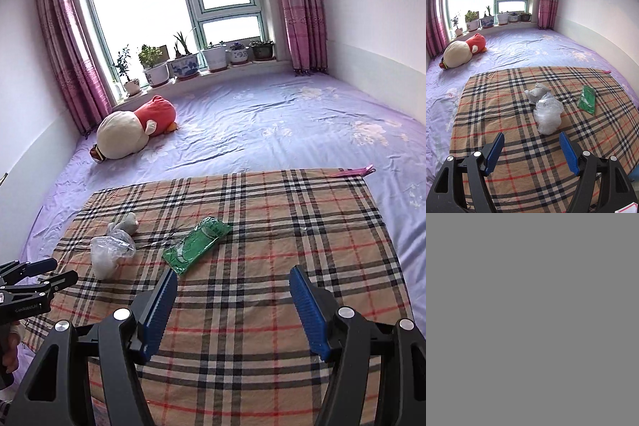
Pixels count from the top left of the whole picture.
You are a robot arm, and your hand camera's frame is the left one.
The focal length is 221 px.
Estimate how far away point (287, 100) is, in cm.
121.0
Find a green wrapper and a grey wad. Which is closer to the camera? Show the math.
Green wrapper: at (196, 243), depth ≈ 27.3 cm
Grey wad: at (126, 224), depth ≈ 30.5 cm
Depths: 27.3 < 30.5
Closer: green wrapper
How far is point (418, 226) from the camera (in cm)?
48.6
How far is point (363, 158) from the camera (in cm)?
73.2
